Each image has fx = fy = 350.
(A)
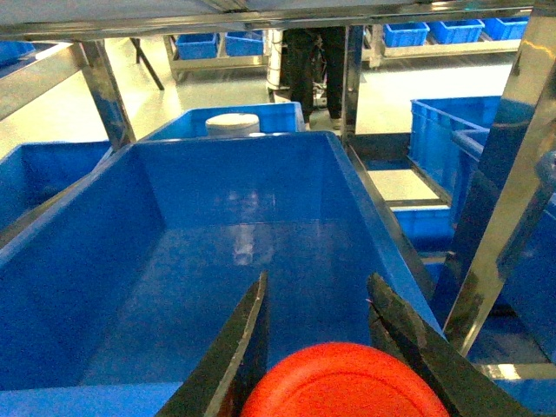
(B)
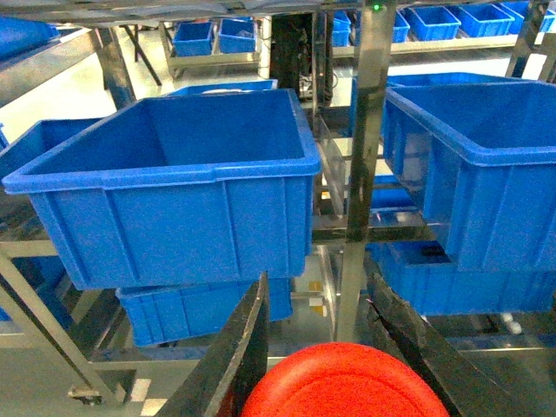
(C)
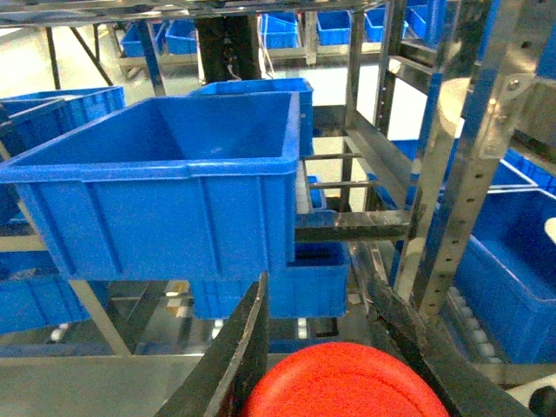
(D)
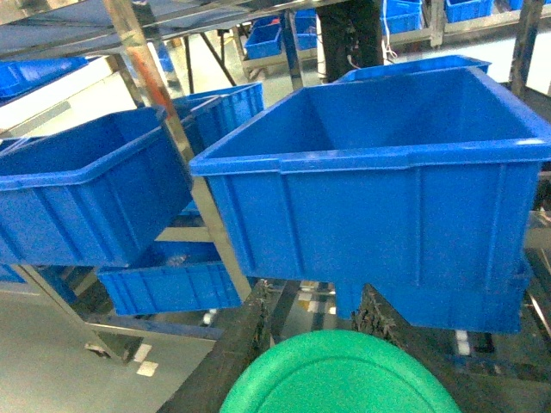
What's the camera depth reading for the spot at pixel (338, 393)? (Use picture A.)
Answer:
approximately 6.2cm
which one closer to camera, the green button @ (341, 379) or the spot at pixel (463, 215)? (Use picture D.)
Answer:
the green button @ (341, 379)
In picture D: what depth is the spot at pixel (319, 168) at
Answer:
approximately 32.9cm
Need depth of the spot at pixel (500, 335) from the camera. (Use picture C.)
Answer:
approximately 74.5cm
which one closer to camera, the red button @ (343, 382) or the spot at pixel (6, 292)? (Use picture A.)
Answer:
the red button @ (343, 382)
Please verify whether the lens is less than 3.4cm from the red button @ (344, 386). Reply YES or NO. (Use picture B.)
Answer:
NO
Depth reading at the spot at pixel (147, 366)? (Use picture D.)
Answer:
approximately 120.2cm
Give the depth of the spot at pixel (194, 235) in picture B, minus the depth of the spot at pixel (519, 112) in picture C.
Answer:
-7.8cm
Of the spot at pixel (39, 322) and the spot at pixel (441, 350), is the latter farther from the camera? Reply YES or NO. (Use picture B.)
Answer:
NO
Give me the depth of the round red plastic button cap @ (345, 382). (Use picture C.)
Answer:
approximately 6.5cm
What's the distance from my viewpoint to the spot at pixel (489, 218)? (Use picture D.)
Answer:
approximately 31.7cm
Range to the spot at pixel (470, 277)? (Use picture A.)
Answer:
approximately 30.5cm
